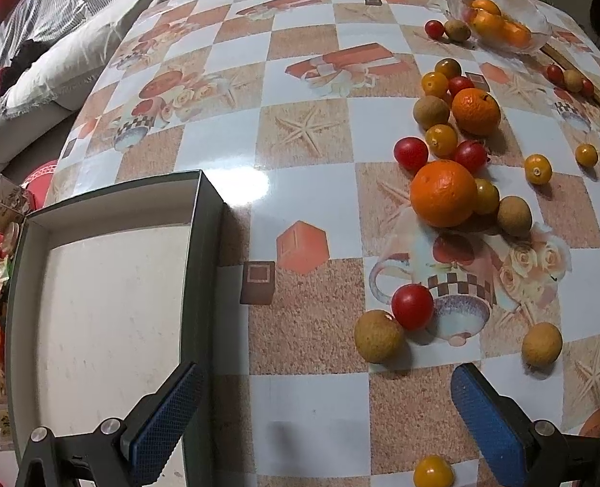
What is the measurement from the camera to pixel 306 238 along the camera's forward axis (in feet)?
0.565

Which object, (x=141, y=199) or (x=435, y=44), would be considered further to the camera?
(x=435, y=44)

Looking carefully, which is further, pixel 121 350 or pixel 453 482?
pixel 121 350

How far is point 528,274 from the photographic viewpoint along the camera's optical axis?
14.3 cm

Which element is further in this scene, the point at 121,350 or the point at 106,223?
the point at 106,223

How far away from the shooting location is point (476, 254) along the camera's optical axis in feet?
0.501

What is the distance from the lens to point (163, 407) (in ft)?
0.246

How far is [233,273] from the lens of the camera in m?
0.172

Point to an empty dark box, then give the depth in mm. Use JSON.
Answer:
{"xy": [98, 316], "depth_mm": 174}

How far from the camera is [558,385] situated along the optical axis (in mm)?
115

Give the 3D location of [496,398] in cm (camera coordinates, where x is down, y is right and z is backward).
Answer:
(4.7, 6.0, -6.7)

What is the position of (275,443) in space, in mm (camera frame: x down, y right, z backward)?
(109, -16, -136)

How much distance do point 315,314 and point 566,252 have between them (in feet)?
0.581

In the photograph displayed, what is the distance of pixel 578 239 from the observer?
14.2cm

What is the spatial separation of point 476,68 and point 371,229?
0.660 feet

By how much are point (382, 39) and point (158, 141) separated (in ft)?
0.736

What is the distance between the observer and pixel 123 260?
186mm

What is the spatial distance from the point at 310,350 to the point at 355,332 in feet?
0.096
